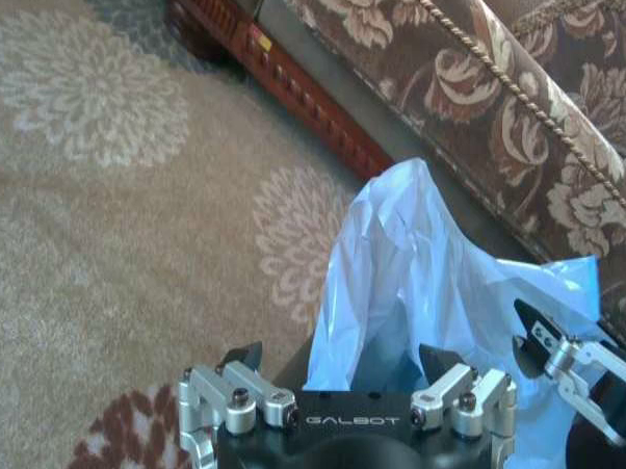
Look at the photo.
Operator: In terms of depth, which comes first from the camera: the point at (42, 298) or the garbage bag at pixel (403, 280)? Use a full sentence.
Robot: In the comparison between the point at (42, 298) and the garbage bag at pixel (403, 280), the closer to the camera is the garbage bag at pixel (403, 280).
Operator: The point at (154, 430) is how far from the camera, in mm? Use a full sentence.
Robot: The point at (154, 430) sits 442 mm from the camera.
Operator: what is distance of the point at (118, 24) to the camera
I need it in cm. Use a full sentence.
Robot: The depth of the point at (118, 24) is 78 cm.
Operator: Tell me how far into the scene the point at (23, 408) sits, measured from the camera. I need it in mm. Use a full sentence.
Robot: The range from the camera to the point at (23, 408) is 385 mm.
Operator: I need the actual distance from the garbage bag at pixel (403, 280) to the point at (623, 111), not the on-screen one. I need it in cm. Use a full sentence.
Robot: distance from the garbage bag at pixel (403, 280) to the point at (623, 111) is roughly 137 cm
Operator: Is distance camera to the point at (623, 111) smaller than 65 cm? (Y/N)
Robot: N
